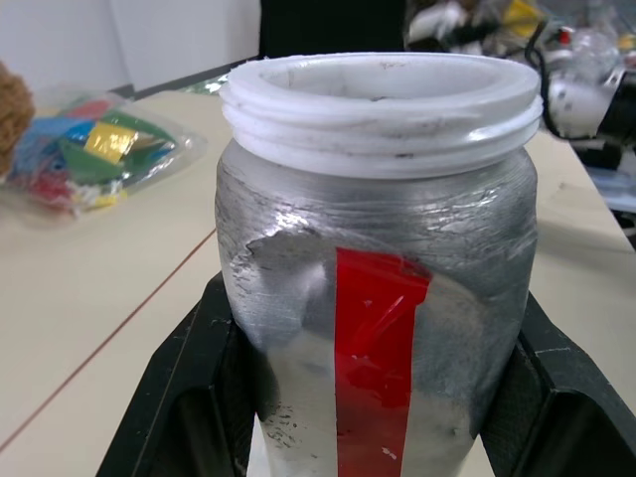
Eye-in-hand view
range offset the point at (x=630, y=89) behind the point at (x=479, y=76) - 217 millimeters.
